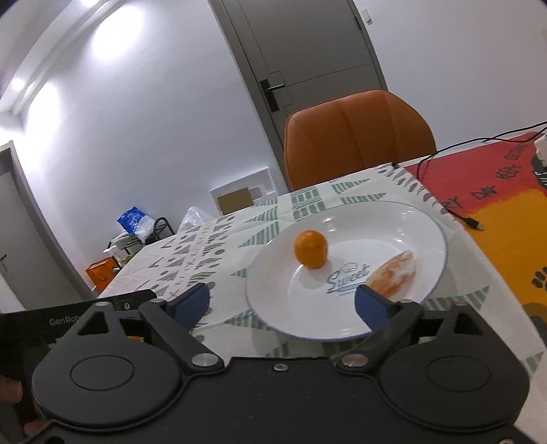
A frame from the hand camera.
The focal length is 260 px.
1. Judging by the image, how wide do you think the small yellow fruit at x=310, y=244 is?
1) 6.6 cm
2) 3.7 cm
2
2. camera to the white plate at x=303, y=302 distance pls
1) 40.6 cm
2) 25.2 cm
2
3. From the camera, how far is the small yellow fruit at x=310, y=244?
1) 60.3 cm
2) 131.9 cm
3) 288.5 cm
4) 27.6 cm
4
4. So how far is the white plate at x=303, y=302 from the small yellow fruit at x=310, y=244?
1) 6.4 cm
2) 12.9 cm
1
